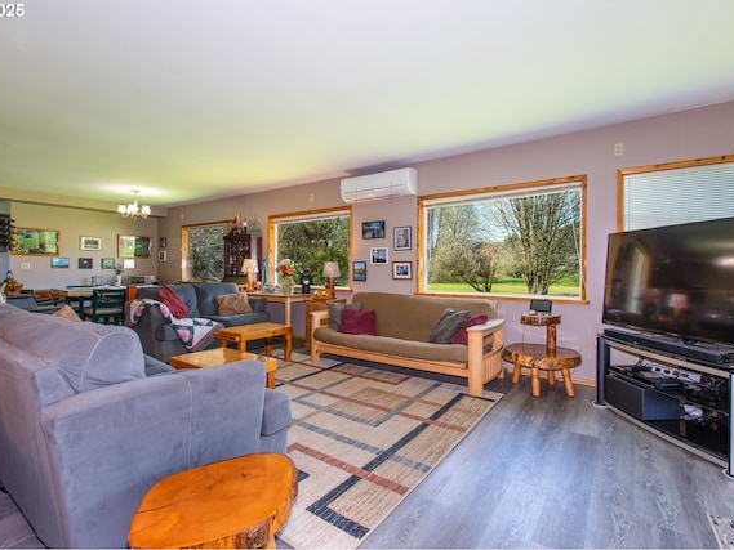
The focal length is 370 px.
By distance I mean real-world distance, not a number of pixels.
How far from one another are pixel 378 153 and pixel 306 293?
2.47m

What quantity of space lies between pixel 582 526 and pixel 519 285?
9.69ft

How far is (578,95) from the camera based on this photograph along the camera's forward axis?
302 centimetres

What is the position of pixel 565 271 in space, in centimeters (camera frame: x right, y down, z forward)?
(220, -4, 401)

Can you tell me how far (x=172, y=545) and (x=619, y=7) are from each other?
3041 millimetres

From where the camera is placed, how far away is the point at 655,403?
104 inches

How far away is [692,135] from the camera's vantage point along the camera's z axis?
3221 mm

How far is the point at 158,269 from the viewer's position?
892 cm

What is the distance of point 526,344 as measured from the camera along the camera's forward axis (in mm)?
3836

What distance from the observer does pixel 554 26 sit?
7.09 ft

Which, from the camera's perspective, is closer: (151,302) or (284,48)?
(284,48)

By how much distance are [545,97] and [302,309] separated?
4.53 meters

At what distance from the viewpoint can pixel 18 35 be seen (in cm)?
235

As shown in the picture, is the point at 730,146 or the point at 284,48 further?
the point at 730,146

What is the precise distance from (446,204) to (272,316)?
3.49 m

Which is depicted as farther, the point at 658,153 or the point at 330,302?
the point at 330,302

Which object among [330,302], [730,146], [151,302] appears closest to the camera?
[730,146]

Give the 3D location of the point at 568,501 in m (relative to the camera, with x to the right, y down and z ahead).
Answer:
(1.02, 1.15, 1.84)

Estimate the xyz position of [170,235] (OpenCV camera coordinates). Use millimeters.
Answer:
(-4479, -919, 8588)

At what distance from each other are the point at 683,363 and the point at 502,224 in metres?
2.46

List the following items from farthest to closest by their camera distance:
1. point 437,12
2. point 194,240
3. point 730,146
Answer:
point 194,240 → point 730,146 → point 437,12

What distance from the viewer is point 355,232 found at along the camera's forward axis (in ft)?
18.4

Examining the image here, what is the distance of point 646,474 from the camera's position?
2.08m
